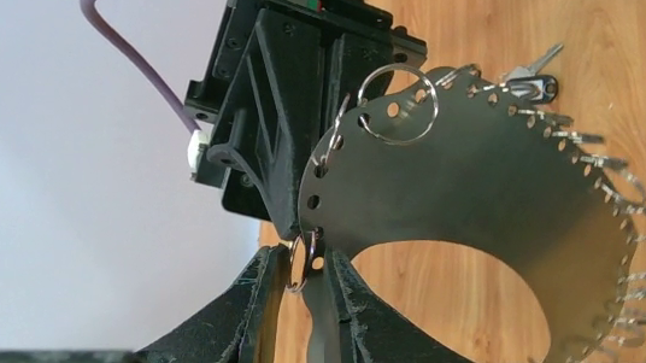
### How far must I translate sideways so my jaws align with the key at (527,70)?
17.6 cm to the right

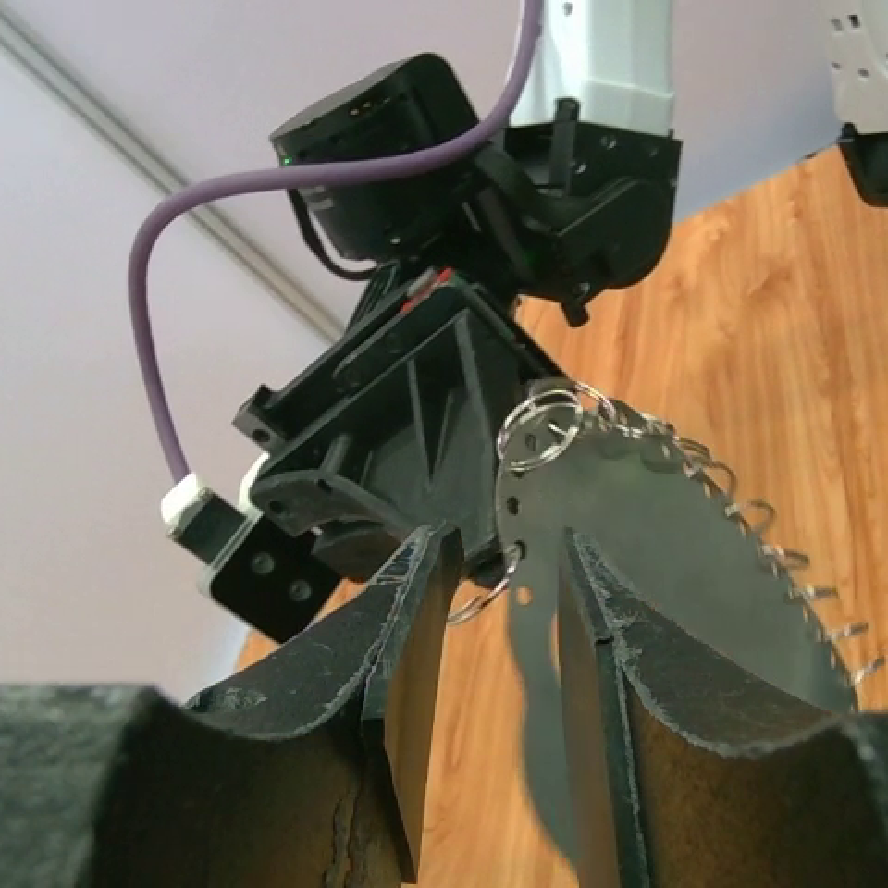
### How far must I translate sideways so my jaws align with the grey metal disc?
2.4 cm to the right

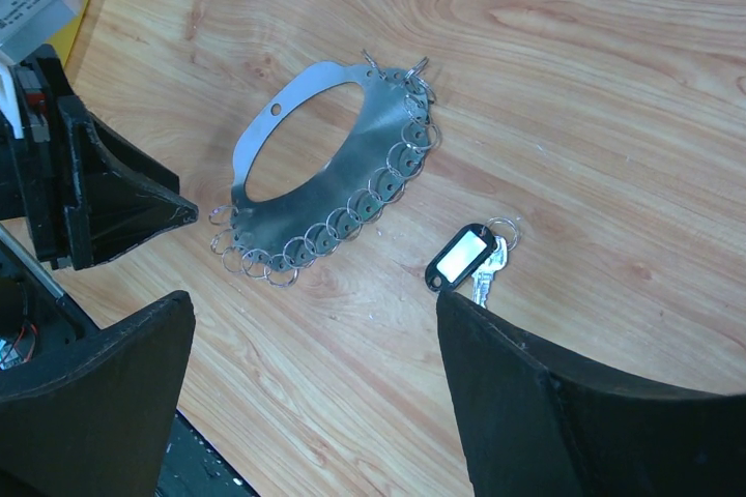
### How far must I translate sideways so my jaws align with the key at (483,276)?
10.2 cm to the right

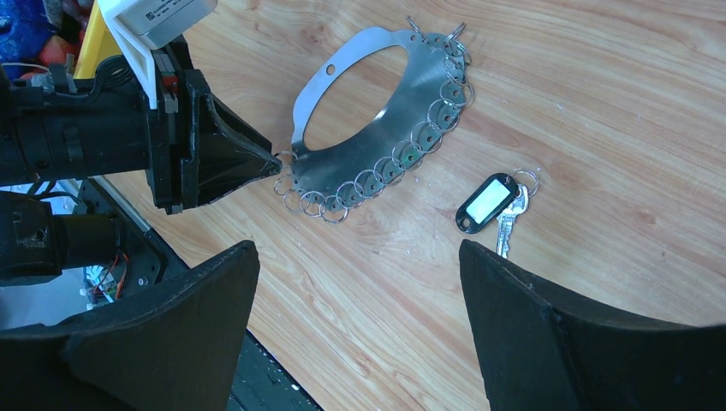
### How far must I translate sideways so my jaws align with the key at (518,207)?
10.9 cm to the right

